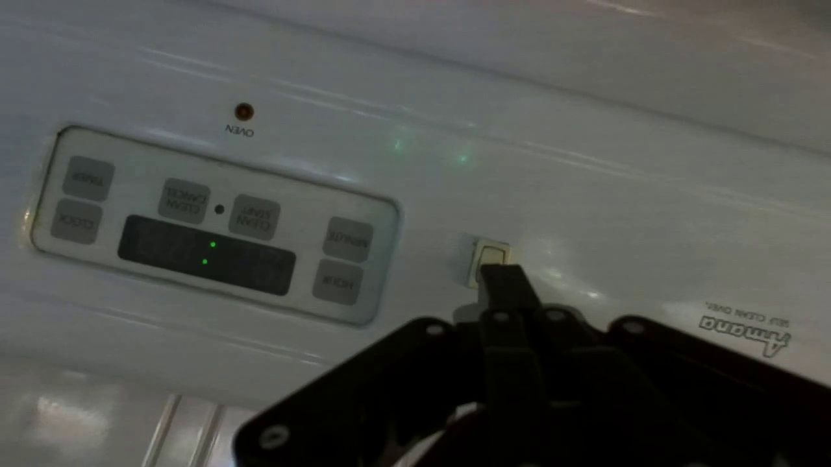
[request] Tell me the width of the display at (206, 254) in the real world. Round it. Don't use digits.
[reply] Two centimetres
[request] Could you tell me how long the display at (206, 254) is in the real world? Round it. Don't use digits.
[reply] Seven centimetres
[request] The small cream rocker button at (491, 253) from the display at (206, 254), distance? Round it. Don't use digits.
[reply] Twelve centimetres
